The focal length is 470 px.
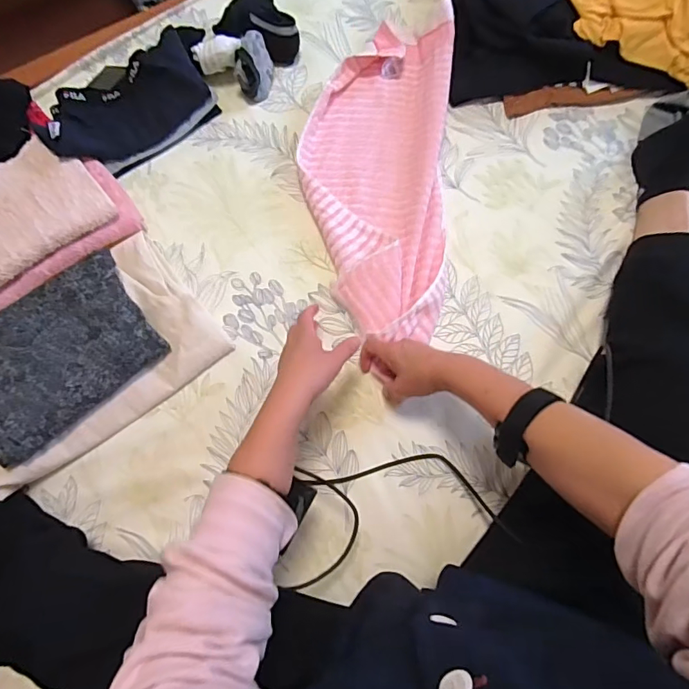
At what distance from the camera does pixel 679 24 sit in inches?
28.72

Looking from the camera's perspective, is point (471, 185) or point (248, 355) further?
point (471, 185)

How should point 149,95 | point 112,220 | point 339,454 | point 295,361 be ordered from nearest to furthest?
point 295,361
point 339,454
point 112,220
point 149,95

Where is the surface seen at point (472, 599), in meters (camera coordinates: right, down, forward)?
(0.106, 0.211, 0.389)

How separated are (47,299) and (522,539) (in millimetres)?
628

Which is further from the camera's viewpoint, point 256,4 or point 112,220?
point 256,4

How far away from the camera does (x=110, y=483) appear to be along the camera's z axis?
58.0 cm

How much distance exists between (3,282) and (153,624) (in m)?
0.527

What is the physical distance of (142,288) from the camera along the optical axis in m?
0.648

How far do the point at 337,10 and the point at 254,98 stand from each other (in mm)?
256

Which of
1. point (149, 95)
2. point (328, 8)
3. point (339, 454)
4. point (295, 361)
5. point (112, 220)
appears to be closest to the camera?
point (295, 361)

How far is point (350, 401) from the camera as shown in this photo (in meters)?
0.611

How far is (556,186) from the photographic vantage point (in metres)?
0.728

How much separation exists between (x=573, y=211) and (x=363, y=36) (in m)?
0.489

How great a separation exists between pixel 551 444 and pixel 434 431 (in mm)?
207

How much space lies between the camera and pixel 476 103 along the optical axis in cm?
79.5

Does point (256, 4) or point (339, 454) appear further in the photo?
point (256, 4)

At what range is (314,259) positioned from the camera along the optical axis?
2.248 feet

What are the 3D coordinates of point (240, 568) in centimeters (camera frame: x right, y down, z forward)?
(-8.1, 17.5, 36.6)

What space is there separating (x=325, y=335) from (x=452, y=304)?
18.1 cm

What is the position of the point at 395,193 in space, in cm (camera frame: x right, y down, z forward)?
(7.7, -22.7, 71.5)

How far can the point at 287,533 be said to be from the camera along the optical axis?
42.4 cm

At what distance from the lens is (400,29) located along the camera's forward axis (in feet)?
2.761
